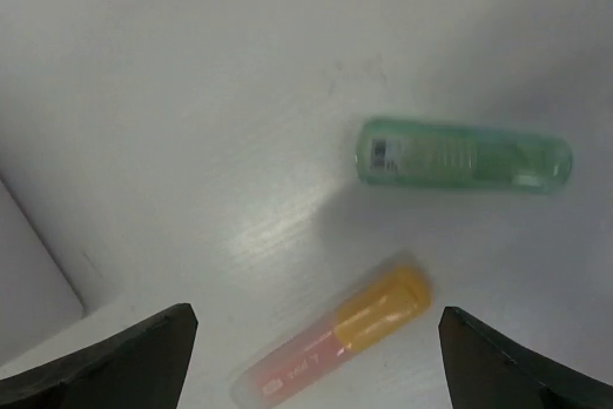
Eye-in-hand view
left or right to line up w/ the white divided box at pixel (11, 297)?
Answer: left
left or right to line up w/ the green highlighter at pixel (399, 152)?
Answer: right
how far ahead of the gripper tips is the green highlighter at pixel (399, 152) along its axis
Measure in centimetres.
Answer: roughly 7.4 cm
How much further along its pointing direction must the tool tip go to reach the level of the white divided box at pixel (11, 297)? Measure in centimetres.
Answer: roughly 4.7 cm
